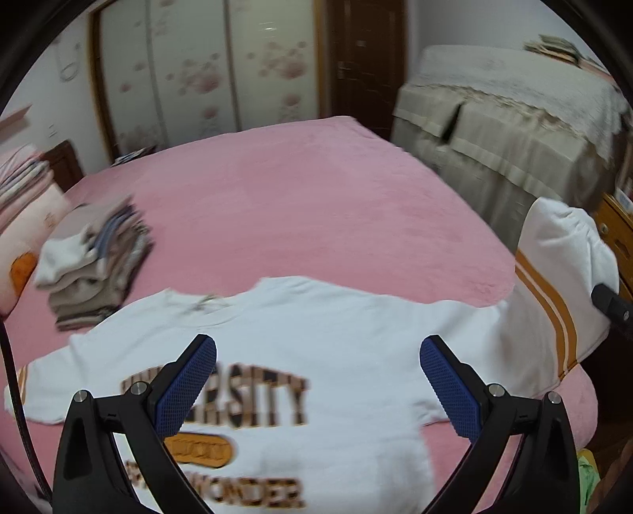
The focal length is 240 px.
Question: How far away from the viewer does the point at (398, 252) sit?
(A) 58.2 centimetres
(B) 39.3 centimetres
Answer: B

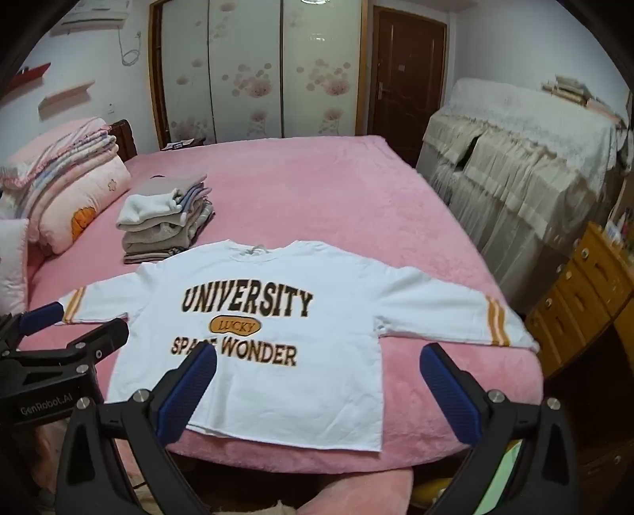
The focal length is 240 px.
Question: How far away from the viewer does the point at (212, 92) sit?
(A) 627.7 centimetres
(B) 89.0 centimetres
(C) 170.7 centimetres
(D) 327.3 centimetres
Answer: C

